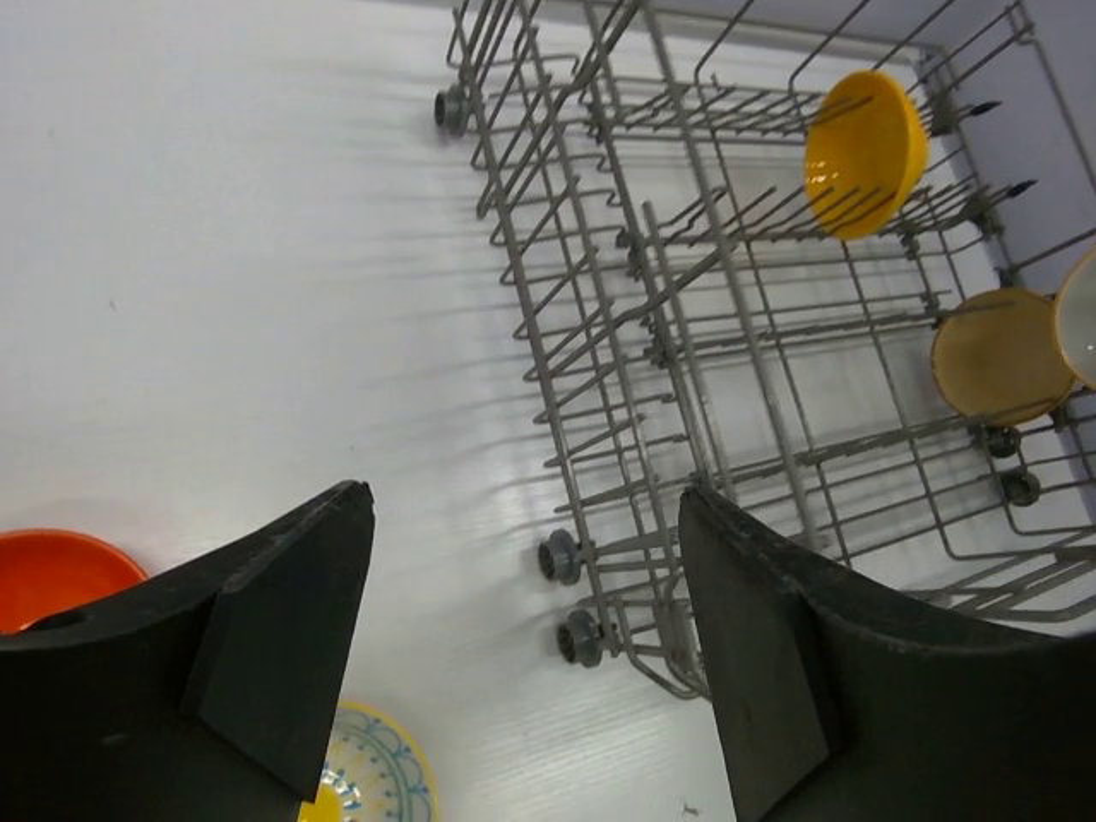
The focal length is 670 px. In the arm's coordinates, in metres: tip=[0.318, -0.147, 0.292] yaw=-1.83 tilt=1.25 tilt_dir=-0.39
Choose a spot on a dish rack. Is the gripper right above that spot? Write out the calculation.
Dish rack: pixel (685, 343)
Where the gripper would land: (368, 593)
Error right in the picture ≈ 0.099 m
Error up in the picture ≈ 0.089 m
Picture right, in the arm's axes = (cos(yaw), sin(yaw)) = (cos(-1.83), sin(-1.83)) = (-0.256, -0.967)
Picture up, in the arm's axes = (-sin(yaw), cos(yaw)) = (0.967, -0.256)
Move = error right × picture right + error up × picture up = 0.099 × (-0.256, -0.967) + 0.089 × (0.967, -0.256) = (0.061, -0.119) m
Goal = tip + move = (0.318, -0.147) + (0.061, -0.119) = (0.379, -0.266) m
Length of the move = √(0.061² + (-0.119)²) = 0.134 m
Lined up (within 0.02 m)? 0.134 ≥ 0.02, so no
